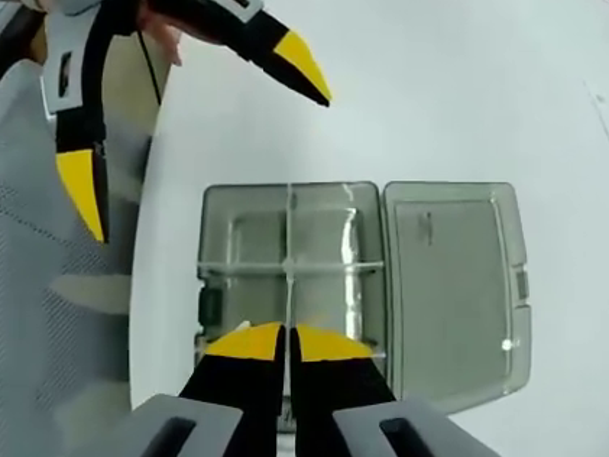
Relative to the camera, point [359, 116] sits at a depth of 26 cm.
From the viewpoint of this photo, point [216, 320] is 20 cm away.
Seen from the camera, point [277, 214] lies at a depth of 24 cm.
Point [456, 3] sits 30 cm from the camera.
The estimated depth of point [52, 236] from the camera is 21 cm.
The z-distance from the camera to point [55, 68] is 10 cm.
Point [431, 28] lies at roughly 29 cm from the camera.
